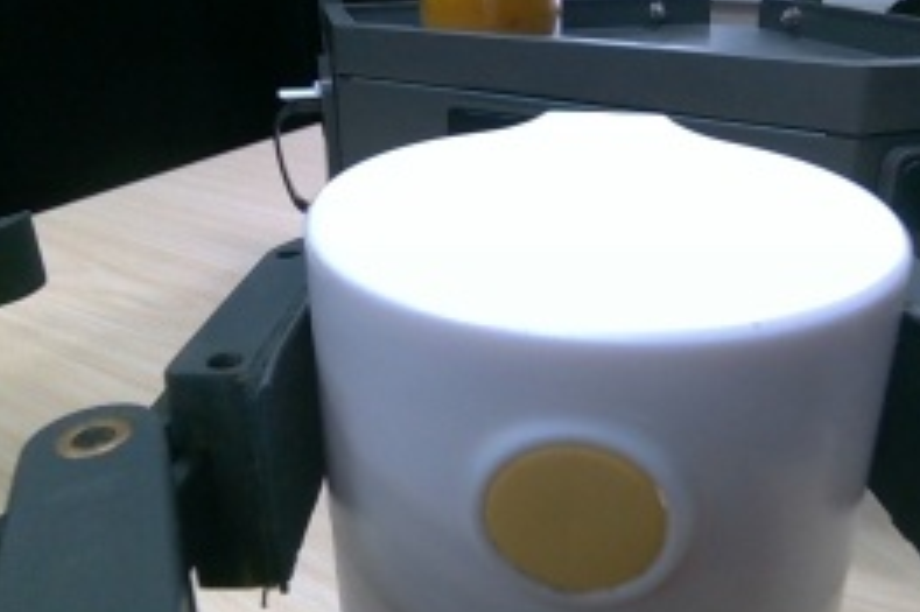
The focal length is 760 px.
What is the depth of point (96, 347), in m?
0.36
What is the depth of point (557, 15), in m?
0.33
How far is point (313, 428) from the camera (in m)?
0.09
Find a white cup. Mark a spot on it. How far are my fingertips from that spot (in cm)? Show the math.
Where the fingertips would meet: at (567, 292), depth ≈ 11.2 cm
White cup: at (606, 285), depth ≈ 6.3 cm
Ahead = object depth − fingertip depth = 6.3 − 11.2 = -4.9 cm
Right of the fingertips ≈ -0.1 cm
Down from the fingertips ≈ -0.4 cm
Total distance = √(ahead² + right² + down²) = √((-4.9)² + (-0.1)² + (-0.4)²) = 4.9 cm
